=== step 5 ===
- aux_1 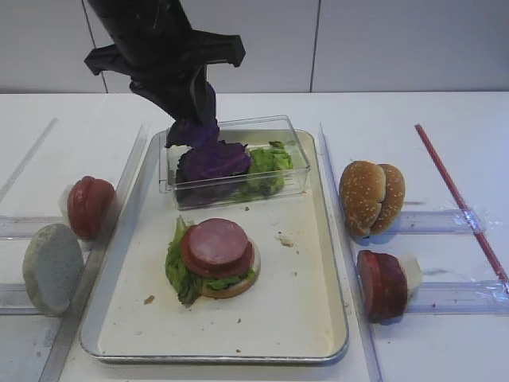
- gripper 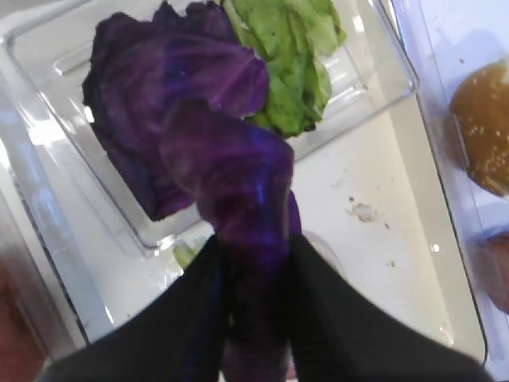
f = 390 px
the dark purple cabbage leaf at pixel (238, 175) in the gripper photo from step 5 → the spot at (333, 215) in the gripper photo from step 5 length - 19.9 cm
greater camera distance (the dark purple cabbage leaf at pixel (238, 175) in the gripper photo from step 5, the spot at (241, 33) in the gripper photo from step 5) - The spot at (241, 33) in the gripper photo from step 5
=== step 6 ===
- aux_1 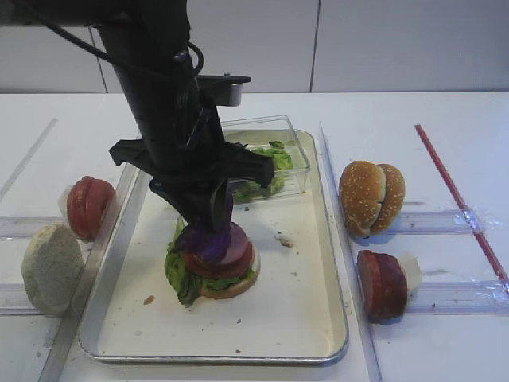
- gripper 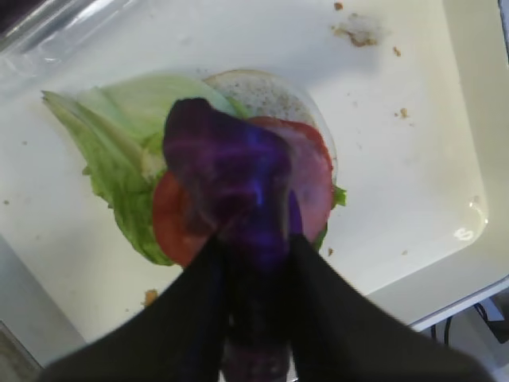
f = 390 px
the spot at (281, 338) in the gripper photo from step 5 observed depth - 10.5 cm
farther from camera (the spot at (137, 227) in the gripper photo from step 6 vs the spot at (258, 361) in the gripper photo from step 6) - The spot at (137, 227) in the gripper photo from step 6
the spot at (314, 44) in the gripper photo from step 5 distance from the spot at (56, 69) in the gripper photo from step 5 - 15.9 cm
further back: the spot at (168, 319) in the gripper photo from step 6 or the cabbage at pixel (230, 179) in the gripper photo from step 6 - The cabbage at pixel (230, 179) in the gripper photo from step 6
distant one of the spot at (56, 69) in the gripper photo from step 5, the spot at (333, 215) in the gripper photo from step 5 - The spot at (333, 215) in the gripper photo from step 5
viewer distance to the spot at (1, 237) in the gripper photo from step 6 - 18.2 cm
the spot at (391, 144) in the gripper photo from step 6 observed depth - 20.1 cm
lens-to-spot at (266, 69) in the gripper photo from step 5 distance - 23.4 cm
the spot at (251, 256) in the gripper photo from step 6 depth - 9.6 cm
